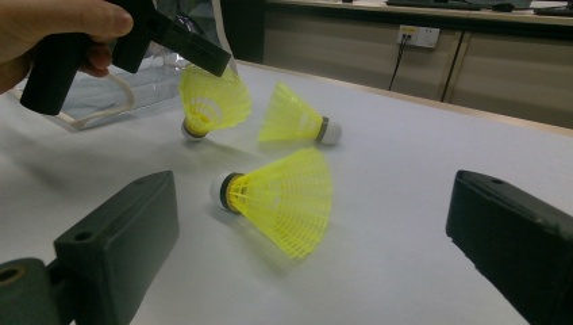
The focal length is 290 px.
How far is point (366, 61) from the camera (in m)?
1.523
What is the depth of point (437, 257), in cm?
18.0
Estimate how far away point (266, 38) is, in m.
1.774
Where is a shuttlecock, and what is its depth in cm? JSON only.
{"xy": [291, 220], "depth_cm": 19.6}
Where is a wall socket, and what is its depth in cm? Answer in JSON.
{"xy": [425, 35], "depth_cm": 132.4}
